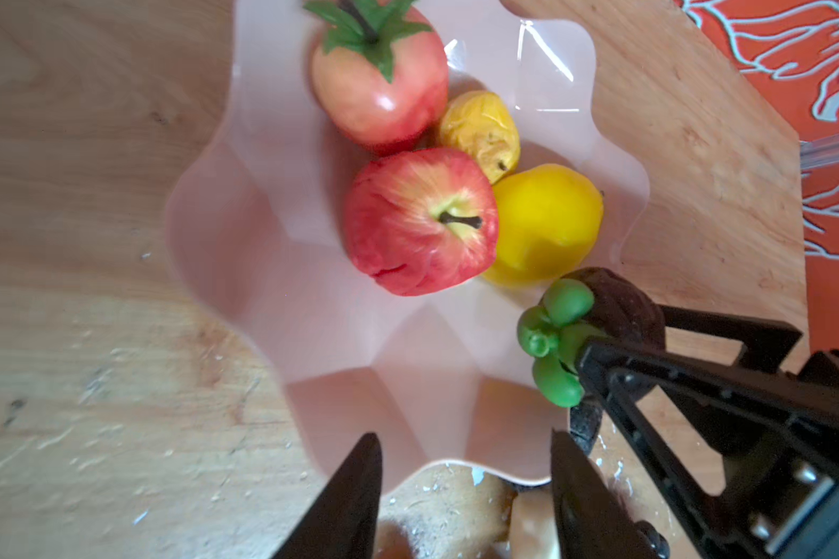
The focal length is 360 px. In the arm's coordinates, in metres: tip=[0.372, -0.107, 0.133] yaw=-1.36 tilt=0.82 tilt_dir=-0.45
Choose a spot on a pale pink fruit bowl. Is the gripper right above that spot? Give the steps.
Pale pink fruit bowl: at (414, 370)
Where the gripper would land: (366, 393)
Error right in the picture ≈ 0.030 m
Error up in the picture ≈ 0.005 m
Picture right, in the arm's axes = (cos(yaw), sin(yaw)) = (cos(-1.36), sin(-1.36)) = (0.209, -0.978)
Picture up, in the arm's axes = (-sin(yaw), cos(yaw)) = (0.978, 0.209)
Move = error right × picture right + error up × picture up = 0.030 × (0.209, -0.978) + 0.005 × (0.978, 0.209) = (0.011, -0.028) m
Target = tip + move = (0.372, -0.107) + (0.011, -0.028) = (0.383, -0.135) m
Distance to move = √(0.011² + (-0.028)²) = 0.030 m
Lined up (within 0.02 m)? 0.030 ≥ 0.02, so no
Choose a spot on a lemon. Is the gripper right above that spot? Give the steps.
Lemon: at (549, 199)
Where the gripper would land: (366, 393)
Error right in the picture ≈ 0.087 m
Error up in the picture ≈ 0.089 m
Picture right, in the arm's axes = (cos(yaw), sin(yaw)) = (cos(-1.36), sin(-1.36)) = (0.209, -0.978)
Picture up, in the arm's axes = (-sin(yaw), cos(yaw)) = (0.978, 0.209)
Move = error right × picture right + error up × picture up = 0.087 × (0.209, -0.978) + 0.089 × (0.978, 0.209) = (0.105, -0.066) m
Target = tip + move = (0.372, -0.107) + (0.105, -0.066) = (0.477, -0.173) m
Distance to move = √(0.105² + (-0.066)²) = 0.124 m
Lined up (within 0.02 m)? 0.124 ≥ 0.02, so no
